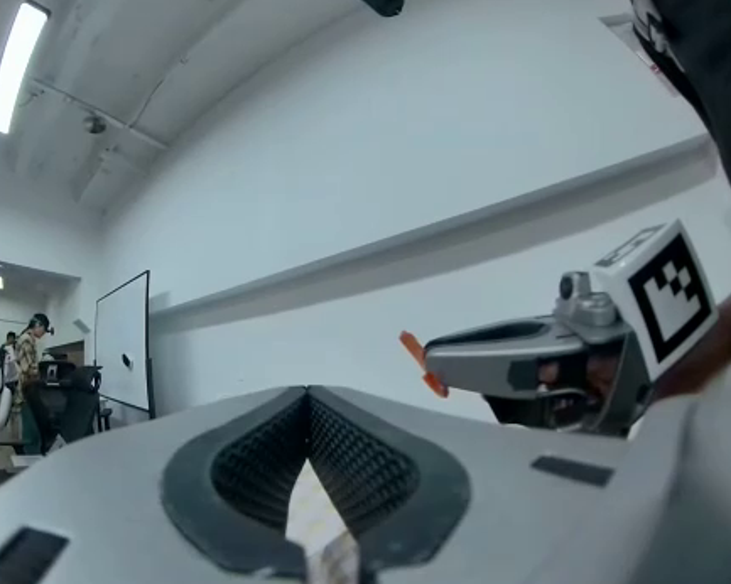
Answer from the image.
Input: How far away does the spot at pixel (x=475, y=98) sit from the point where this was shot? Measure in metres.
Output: I'd say 0.907 m.
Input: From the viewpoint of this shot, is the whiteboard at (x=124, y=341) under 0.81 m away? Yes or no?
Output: No
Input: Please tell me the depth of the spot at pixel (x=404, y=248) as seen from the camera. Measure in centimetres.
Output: It's about 110.0 cm away.
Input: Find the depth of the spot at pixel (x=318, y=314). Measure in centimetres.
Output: Somewhere near 120.0 cm.
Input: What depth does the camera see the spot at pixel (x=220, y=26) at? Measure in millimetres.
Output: 917 mm or so.
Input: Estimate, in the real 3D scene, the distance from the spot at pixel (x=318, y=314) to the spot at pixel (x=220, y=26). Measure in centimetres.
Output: Somewhere around 192.1 cm.
